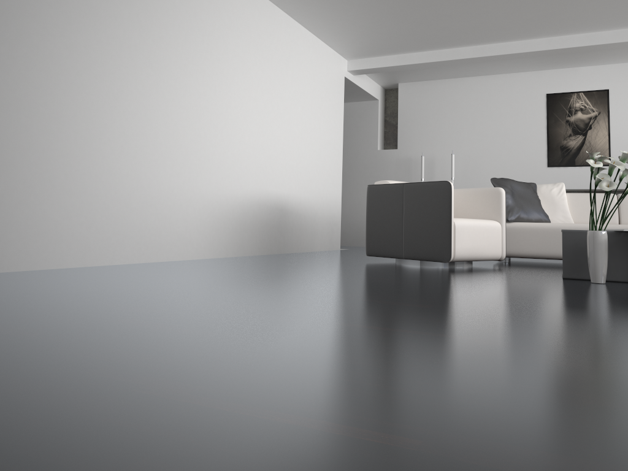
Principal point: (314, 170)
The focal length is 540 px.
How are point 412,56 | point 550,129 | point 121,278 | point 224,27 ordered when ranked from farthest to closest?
point 550,129, point 412,56, point 224,27, point 121,278

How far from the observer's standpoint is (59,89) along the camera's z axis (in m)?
3.13

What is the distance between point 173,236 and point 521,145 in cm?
522

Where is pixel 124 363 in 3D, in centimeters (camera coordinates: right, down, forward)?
(-38, 39, 109)

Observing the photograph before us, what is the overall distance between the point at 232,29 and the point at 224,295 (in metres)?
3.16

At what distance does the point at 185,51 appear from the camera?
164 inches

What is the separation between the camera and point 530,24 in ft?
18.9

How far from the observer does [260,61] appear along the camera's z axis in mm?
5179

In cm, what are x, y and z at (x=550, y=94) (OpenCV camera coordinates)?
(320, -104, 730)

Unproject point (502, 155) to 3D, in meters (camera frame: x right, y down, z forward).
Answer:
(2.61, -0.21, 7.49)

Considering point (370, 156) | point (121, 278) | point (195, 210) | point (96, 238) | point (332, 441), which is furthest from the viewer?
point (370, 156)

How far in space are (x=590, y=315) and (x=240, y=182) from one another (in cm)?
336

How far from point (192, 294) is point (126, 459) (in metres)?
1.56

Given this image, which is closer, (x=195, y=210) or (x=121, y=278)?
(x=121, y=278)

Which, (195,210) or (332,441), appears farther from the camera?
(195,210)

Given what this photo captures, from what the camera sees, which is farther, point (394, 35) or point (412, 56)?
point (412, 56)

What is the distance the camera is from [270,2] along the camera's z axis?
17.6 feet

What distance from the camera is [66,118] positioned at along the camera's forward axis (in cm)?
318

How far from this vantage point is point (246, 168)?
4.92 m

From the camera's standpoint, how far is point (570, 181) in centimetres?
709

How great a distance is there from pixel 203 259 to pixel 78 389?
11.1ft

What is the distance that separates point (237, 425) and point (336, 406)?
18cm

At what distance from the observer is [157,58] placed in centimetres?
389
